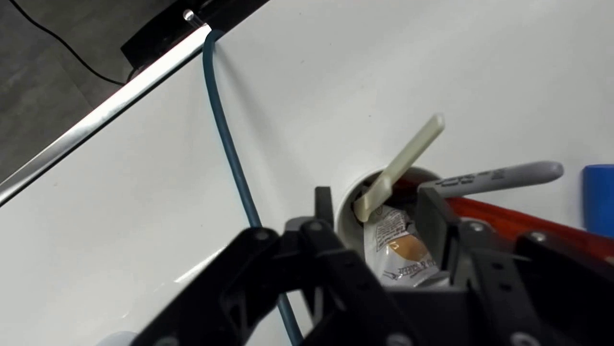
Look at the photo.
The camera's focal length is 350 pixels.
(1) How far does the point at [452, 117] lie from the point of view of this shot? Give it in centimeters. Use a full sentence.
Solution: The distance between the lens and the point at [452, 117] is 32.9 cm.
(2) Where along the depth axis is the point at [460, 68], counting from the camera? Give it in centimeters. Use a full sentence.
Solution: The camera is separated from the point at [460, 68] by 32.5 cm.
(3) nearer the camera? the point at [489, 30] or the point at [473, 259]
Use a full sentence.
Solution: Of the point at [489, 30] and the point at [473, 259], the lower depth value goes to the point at [473, 259].
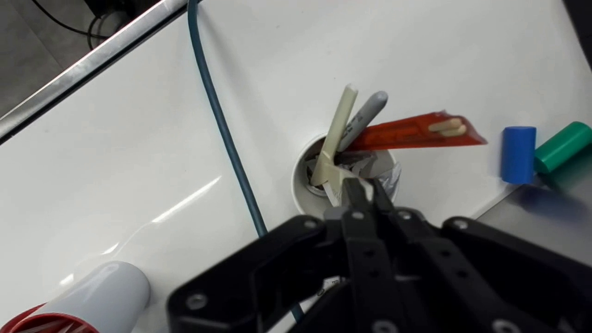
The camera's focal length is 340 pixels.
(4) How far does the point at [385, 266] lie from the point of view of this shot? Give it in centimeters. Use a full sentence.
Solution: The distance between the lens and the point at [385, 266] is 9.2 cm.
(5) Where along the depth axis is the point at [44, 231], counting from the camera? Give it in centimeters. Use a full sentence.
Solution: The camera is separated from the point at [44, 231] by 38.9 cm.
(6) nearer the camera? the point at [499, 235] or the point at [7, 39]
Use a full sentence.
Solution: Of the point at [499, 235] and the point at [7, 39], the lower depth value goes to the point at [499, 235].
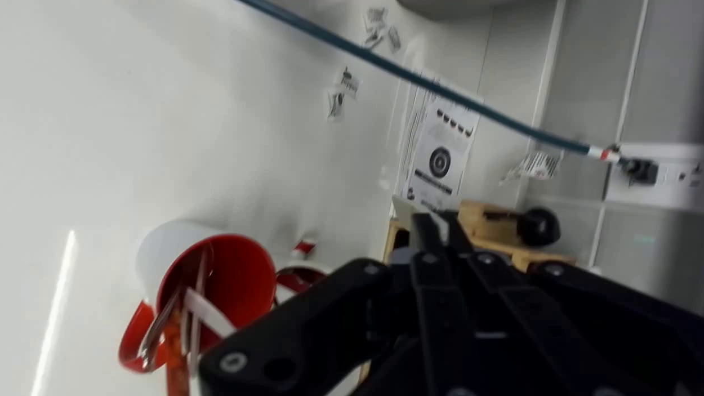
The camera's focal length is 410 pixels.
(7) How far does the point at [578, 241] lie from the point of view of this shot? Give it in centimeters. Use a full sentence.
Solution: The distance between the lens and the point at [578, 241] is 57.5 cm.
(8) Where along the depth axis is the point at [254, 243], counting from the camera? Give it in centimeters. Use a full sentence.
Solution: The camera is separated from the point at [254, 243] by 30.8 cm.
(9) nearer the camera? the point at [538, 92] or the point at [142, 229]
Use a full sentence.
Solution: Of the point at [538, 92] and the point at [142, 229], the lower depth value goes to the point at [142, 229].
